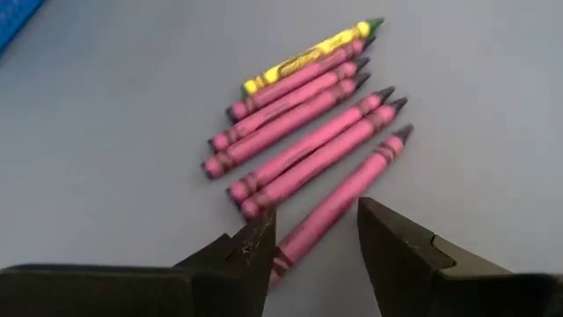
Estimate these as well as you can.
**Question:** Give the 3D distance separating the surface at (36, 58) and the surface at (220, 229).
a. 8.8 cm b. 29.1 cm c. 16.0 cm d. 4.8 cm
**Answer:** c

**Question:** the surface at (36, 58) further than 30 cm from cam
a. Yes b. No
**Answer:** b

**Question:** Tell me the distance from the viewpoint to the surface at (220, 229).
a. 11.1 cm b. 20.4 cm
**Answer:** a

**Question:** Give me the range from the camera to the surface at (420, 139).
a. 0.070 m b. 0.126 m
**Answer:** b

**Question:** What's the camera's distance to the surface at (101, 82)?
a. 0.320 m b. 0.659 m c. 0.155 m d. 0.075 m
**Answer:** c

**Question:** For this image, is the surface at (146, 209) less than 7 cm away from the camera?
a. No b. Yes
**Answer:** a

